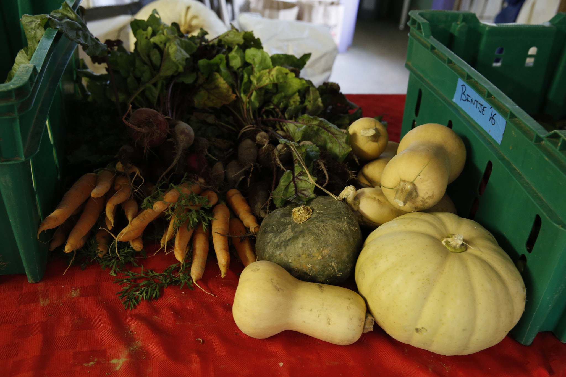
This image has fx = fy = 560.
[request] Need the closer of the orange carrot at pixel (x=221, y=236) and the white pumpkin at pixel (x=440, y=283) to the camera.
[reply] the white pumpkin
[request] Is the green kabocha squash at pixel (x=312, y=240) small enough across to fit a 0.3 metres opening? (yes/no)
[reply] yes
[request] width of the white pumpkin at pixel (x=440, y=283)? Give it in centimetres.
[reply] ~23.6 centimetres
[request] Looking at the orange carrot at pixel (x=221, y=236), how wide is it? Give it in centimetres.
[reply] ~2.5 centimetres
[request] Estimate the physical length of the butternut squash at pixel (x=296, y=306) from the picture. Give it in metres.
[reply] ~0.201 metres
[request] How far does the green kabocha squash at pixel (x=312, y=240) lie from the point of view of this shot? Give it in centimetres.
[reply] ~84.8 centimetres
